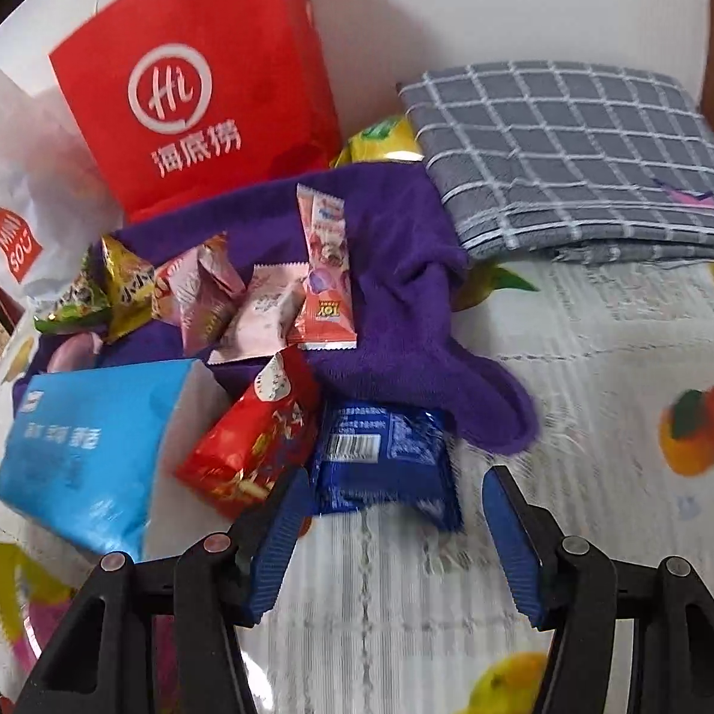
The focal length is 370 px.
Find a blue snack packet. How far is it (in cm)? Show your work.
Pixel: (375, 452)
Endpoints: (315, 452), (452, 472)
Apparent span = √((452 - 315)² + (472 - 452)²) = 138 px
Actual span ≈ 5.6 cm
Depth = focal length · actual span / apparent span = 370 · 5.6 / 138 = 15.0 cm
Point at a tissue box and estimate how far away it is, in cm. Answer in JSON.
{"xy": [98, 441], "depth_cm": 11.2}
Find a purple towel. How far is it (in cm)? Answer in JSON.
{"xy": [409, 260], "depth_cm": 19.0}
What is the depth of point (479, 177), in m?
0.21
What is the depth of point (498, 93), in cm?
25.0
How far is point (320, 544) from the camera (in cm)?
14.2
